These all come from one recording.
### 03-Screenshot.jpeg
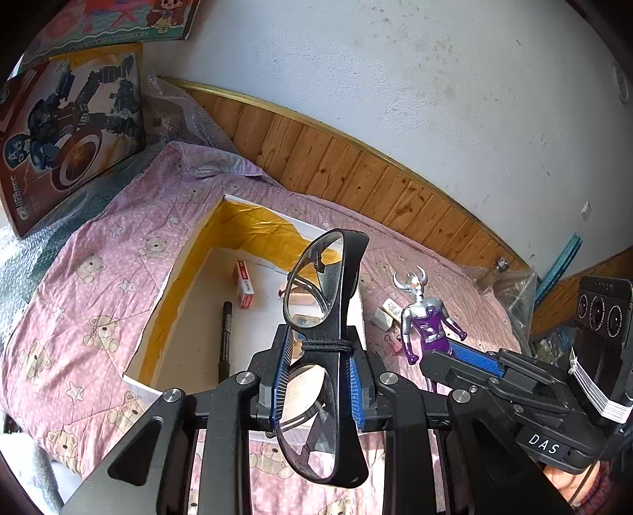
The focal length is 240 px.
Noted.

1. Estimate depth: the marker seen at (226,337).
The marker seen at (226,337) sits about 0.311 m away.
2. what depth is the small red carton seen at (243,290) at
That's 0.351 m.
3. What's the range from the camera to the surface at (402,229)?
It's 0.812 m away.
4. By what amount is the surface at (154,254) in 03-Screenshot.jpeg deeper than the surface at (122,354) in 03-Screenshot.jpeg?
Roughly 0.129 m.
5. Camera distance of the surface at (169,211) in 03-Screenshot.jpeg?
Its depth is about 0.425 m.
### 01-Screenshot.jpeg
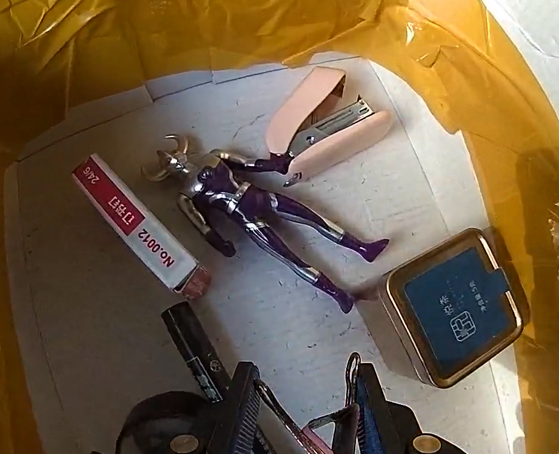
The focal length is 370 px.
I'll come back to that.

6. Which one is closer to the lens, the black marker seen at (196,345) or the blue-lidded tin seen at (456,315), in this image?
That's the blue-lidded tin.
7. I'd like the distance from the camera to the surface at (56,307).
That's 0.157 m.
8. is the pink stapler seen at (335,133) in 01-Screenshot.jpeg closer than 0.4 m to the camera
yes
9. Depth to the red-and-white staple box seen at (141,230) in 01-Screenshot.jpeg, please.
0.133 m or so.
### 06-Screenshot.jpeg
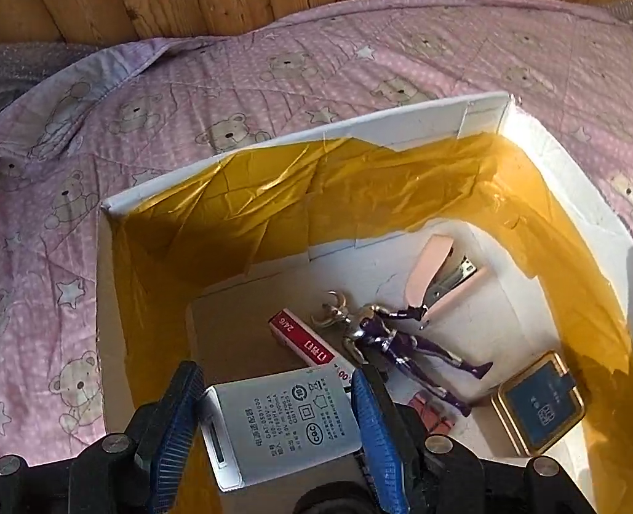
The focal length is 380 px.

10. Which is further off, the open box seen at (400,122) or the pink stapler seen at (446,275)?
The pink stapler, by depth.
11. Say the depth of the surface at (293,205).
Looks like 0.204 m.
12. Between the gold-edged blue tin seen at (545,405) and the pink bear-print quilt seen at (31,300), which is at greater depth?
The pink bear-print quilt is more distant.
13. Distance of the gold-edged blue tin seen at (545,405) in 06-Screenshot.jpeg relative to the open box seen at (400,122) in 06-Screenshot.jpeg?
Straight line: 0.165 m.
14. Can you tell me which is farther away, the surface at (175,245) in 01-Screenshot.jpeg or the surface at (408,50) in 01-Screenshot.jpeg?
I think the surface at (408,50) in 01-Screenshot.jpeg.
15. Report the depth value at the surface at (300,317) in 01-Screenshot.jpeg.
Around 0.165 m.
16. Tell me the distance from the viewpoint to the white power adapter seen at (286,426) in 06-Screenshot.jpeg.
Its depth is about 0.101 m.
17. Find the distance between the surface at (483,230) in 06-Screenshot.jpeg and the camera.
The surface at (483,230) in 06-Screenshot.jpeg sits about 0.260 m away.
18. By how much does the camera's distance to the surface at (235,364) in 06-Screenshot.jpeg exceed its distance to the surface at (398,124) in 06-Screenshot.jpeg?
It's 0.055 m deeper.
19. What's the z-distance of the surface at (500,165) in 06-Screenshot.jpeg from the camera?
Somewhere near 0.214 m.
